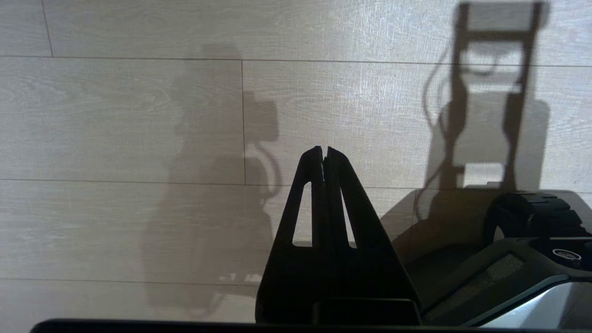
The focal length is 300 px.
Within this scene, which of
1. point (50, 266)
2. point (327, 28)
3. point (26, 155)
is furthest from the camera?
point (50, 266)

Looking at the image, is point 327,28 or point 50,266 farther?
point 50,266

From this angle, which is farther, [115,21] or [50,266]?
[50,266]

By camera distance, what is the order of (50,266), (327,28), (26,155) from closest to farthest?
(327,28) < (26,155) < (50,266)

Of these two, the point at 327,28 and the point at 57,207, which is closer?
the point at 327,28

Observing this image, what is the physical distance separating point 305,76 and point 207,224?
297 mm

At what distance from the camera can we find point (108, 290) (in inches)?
22.05

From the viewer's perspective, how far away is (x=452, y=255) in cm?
49.8

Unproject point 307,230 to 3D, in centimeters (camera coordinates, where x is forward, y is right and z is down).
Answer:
(51.6, 1.6, 10.6)

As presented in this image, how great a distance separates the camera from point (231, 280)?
1.799ft

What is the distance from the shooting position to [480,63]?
1.449 ft

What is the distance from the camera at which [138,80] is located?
0.458m

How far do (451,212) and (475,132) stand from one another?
13.7cm

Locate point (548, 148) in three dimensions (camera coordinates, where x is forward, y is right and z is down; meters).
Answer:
(0.474, 0.397, -0.032)

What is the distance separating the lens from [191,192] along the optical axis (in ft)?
1.657

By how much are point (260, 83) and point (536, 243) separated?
1.319 feet

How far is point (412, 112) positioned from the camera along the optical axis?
463 mm

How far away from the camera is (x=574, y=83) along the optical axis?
0.446m

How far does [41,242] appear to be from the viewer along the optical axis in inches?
21.15

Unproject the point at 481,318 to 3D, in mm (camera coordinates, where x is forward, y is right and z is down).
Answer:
(283, 175, 143)

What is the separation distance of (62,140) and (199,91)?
9.71 inches

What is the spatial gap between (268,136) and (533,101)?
0.409 meters

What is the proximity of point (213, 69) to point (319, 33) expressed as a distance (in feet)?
0.544
